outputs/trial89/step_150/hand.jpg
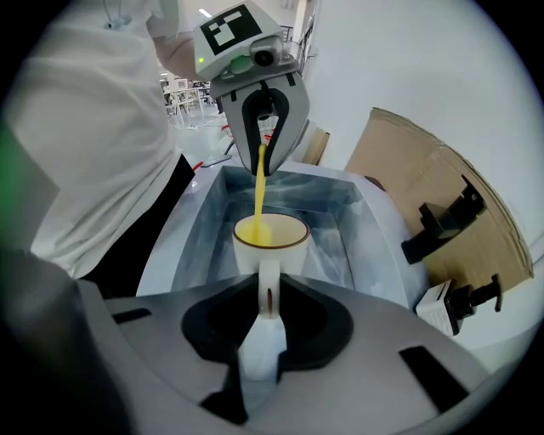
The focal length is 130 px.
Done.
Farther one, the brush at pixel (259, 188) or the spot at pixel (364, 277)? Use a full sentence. Given the brush at pixel (259, 188) and the spot at pixel (364, 277), the farther one from the lens is the spot at pixel (364, 277).
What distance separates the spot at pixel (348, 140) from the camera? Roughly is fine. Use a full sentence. Measured from the camera, the spot at pixel (348, 140) is 21 inches away.
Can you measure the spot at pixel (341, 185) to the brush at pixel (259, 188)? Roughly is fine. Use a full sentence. From the spot at pixel (341, 185) to the brush at pixel (259, 188) it is 11 inches.
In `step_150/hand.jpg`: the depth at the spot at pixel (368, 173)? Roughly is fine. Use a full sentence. Measured from the camera, the spot at pixel (368, 173) is 15 inches away.
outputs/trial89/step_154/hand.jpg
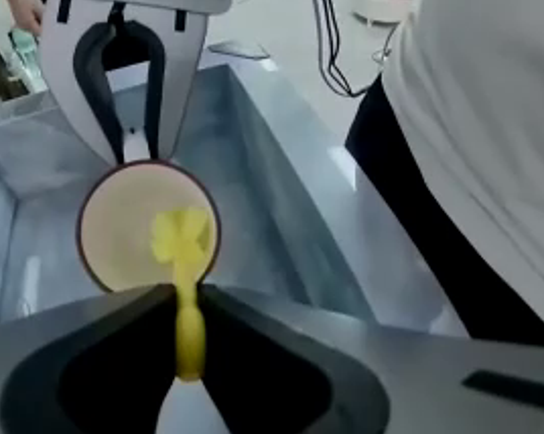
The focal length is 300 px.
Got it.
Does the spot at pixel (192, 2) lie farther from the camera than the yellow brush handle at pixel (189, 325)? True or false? true
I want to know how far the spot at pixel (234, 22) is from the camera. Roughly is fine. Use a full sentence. Measured from the camera, the spot at pixel (234, 22) is 81 inches away.
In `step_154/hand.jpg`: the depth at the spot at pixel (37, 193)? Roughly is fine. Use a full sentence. In camera coordinates, the spot at pixel (37, 193) has a depth of 14 inches.
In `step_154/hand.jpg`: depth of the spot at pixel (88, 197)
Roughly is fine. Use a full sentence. The spot at pixel (88, 197) sits 6 inches from the camera.
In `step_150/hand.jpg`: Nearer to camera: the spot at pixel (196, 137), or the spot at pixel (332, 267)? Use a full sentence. Out of the spot at pixel (196, 137) and the spot at pixel (332, 267), closest to the camera is the spot at pixel (332, 267).
